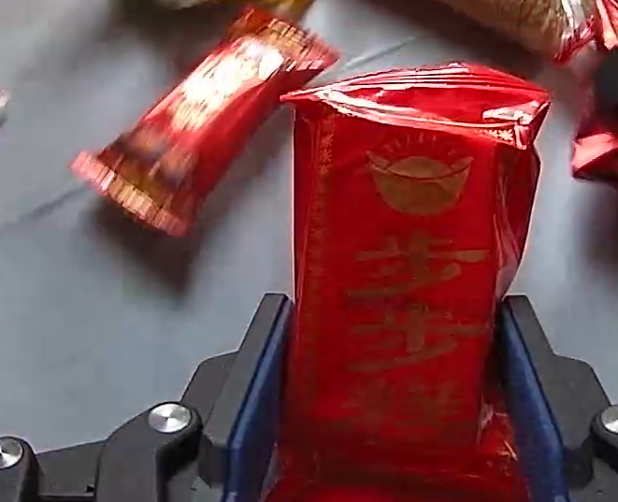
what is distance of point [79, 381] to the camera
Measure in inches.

4.8 in

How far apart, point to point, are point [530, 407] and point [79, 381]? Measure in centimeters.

9.5 cm

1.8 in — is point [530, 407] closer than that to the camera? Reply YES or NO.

NO

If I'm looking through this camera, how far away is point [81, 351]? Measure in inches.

5.0 in

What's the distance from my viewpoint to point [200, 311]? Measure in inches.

5.3 in

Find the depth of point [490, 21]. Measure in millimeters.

181 mm

